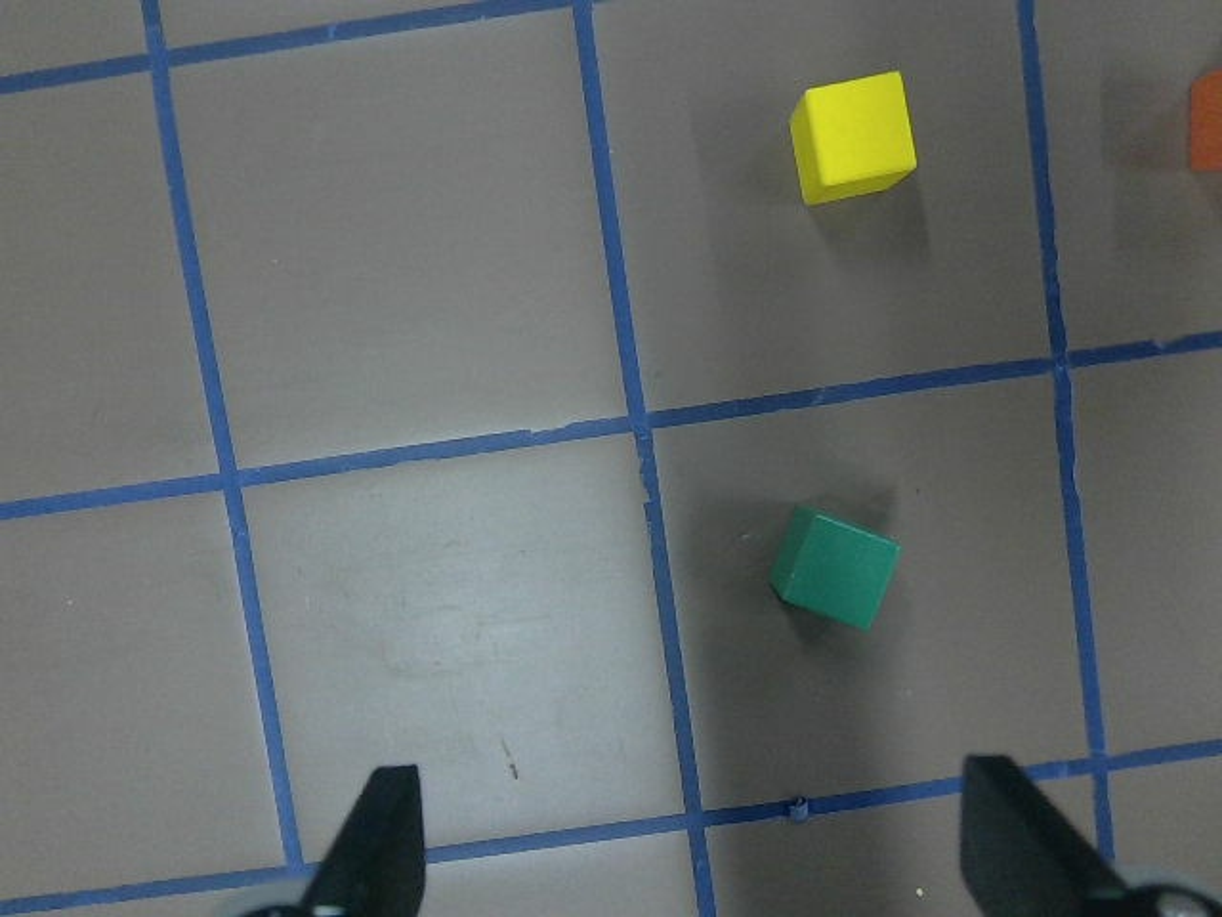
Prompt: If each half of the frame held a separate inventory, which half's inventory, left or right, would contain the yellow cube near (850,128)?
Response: Right

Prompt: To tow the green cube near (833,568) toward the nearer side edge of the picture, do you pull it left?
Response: No

